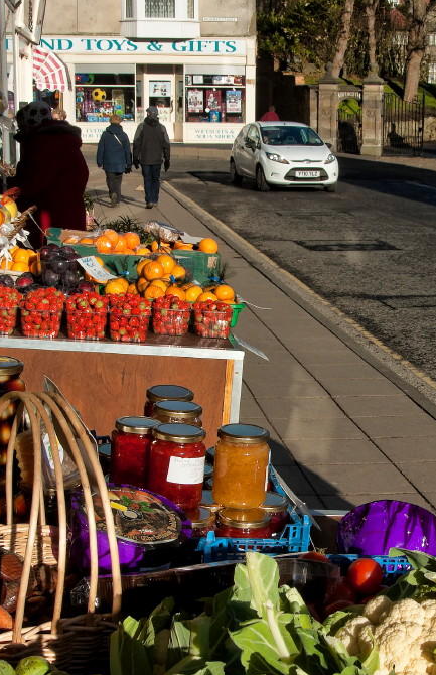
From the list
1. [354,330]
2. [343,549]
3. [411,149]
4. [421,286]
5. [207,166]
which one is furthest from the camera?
[411,149]

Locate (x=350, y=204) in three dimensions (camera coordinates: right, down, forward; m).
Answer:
(2.71, -2.71, 19.82)

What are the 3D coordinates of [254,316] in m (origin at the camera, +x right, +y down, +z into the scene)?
(0.36, -0.21, 9.82)

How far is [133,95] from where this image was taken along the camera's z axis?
41073 mm

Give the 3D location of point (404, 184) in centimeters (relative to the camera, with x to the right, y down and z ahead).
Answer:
(465, -380, 2423)

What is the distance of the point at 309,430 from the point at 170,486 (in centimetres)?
320

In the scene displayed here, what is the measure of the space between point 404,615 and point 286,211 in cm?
1696

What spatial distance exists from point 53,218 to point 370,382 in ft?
9.12

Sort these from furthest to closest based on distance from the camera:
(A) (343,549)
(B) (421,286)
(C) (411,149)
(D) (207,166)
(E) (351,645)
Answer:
(C) (411,149)
(D) (207,166)
(B) (421,286)
(A) (343,549)
(E) (351,645)

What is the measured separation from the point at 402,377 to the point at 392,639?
6012 millimetres

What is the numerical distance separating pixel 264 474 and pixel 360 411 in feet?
11.8

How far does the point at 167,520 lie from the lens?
303 centimetres

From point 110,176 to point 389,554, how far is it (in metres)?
16.7

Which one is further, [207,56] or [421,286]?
[207,56]

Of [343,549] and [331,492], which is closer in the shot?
[343,549]

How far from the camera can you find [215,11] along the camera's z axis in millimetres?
40073

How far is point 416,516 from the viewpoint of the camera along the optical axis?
2.97m

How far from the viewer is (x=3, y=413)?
2.91m

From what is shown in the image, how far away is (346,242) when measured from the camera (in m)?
14.9

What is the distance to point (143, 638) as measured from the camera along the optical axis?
2.17m

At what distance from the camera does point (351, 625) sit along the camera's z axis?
82.2 inches

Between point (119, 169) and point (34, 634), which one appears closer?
point (34, 634)

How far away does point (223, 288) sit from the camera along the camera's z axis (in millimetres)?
5601
